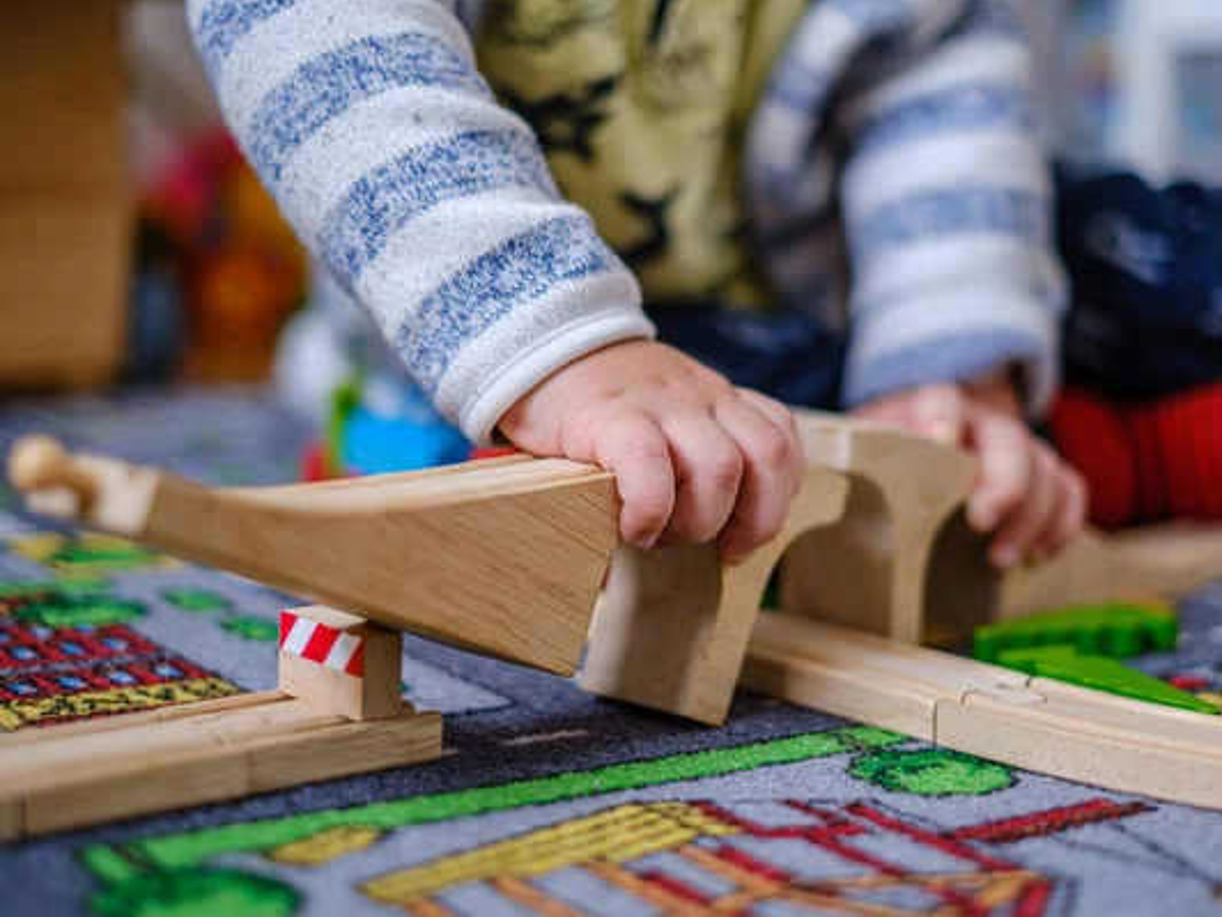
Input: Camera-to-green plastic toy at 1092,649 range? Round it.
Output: ~23 in
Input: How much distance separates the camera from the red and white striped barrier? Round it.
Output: ~19 in
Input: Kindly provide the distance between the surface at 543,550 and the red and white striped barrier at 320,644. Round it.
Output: ~2 in
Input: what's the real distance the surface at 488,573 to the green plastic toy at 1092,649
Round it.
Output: ~7 in
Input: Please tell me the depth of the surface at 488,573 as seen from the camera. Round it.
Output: ~18 in
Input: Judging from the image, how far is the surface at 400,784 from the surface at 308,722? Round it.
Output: ~1 in
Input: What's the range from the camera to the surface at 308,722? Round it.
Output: ~19 in
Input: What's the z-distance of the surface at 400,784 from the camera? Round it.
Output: ~19 in
